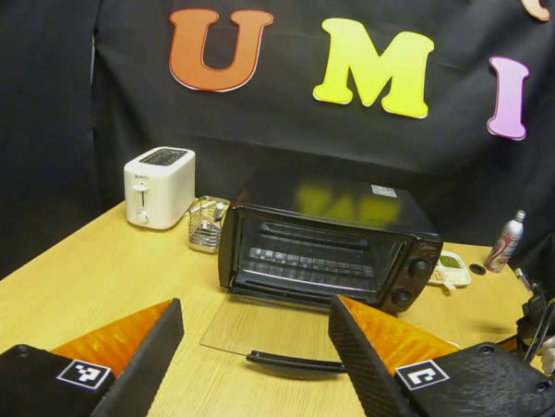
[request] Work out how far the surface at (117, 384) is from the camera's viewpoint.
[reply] Roughly 6.6 centimetres.
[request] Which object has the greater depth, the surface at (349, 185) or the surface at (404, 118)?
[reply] The surface at (404, 118).
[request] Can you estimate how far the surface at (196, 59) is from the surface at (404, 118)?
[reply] Roughly 60.1 centimetres.
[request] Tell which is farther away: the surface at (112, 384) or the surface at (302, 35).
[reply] The surface at (302, 35).
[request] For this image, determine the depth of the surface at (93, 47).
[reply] Roughly 62.0 centimetres.
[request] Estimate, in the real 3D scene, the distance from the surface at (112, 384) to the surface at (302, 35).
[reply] Roughly 83.6 centimetres.
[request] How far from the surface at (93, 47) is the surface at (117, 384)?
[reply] Roughly 94.8 centimetres.
